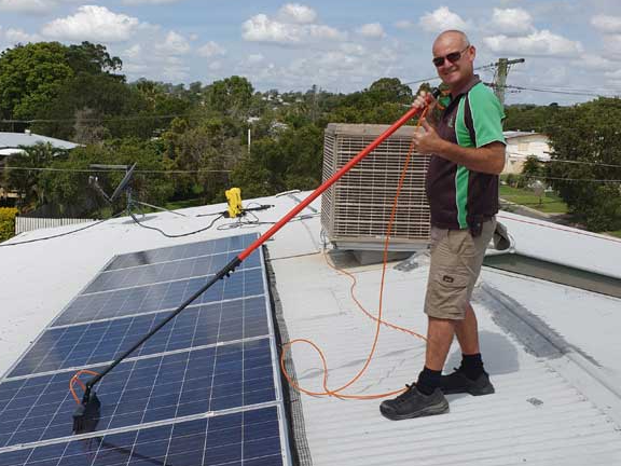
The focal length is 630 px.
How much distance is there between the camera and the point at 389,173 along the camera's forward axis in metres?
7.04

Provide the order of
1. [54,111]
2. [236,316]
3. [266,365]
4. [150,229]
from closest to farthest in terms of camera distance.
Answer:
1. [266,365]
2. [236,316]
3. [150,229]
4. [54,111]

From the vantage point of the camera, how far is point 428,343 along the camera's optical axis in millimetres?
3881

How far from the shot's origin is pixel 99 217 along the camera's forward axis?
107ft

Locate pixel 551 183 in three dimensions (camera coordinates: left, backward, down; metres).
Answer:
(-17.69, -46.15, -3.60)

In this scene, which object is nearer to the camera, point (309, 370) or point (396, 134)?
point (309, 370)

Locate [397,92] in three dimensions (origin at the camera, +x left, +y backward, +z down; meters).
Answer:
(-9.04, -65.35, -14.66)

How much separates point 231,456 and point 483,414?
162 centimetres

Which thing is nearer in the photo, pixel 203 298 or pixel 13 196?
pixel 203 298

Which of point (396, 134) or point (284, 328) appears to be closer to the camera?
point (284, 328)

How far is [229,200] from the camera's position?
39.6 ft

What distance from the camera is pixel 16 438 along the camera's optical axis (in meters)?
3.89

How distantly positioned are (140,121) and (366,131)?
51.6 metres

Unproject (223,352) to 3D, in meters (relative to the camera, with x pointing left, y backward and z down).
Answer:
(0.64, -4.65, 0.88)

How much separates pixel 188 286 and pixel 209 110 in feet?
211

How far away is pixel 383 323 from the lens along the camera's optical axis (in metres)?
5.66

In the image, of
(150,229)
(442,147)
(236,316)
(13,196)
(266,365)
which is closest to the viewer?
(442,147)

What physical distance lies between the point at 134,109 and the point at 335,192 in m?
54.0

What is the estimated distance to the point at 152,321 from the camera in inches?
220

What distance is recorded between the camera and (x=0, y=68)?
213ft

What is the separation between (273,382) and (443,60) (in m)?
2.22

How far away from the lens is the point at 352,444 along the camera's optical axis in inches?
145

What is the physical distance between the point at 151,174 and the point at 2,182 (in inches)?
317
